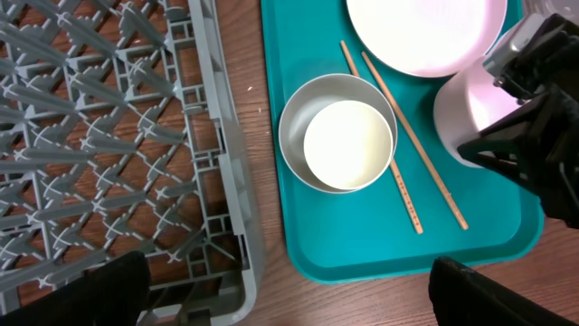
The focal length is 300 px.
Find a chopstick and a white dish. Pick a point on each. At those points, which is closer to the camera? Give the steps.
Chopstick: pixel (417, 225), depth ≈ 34.2 cm
White dish: pixel (348, 148), depth ≈ 25.4 cm
Depths: 25.4 < 34.2
Closer: white dish
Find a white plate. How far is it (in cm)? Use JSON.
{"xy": [427, 36], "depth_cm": 34.3}
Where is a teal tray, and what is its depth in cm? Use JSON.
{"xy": [355, 241], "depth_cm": 34.1}
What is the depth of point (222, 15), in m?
0.335
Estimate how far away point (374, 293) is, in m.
0.345
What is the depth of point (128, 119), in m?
0.323
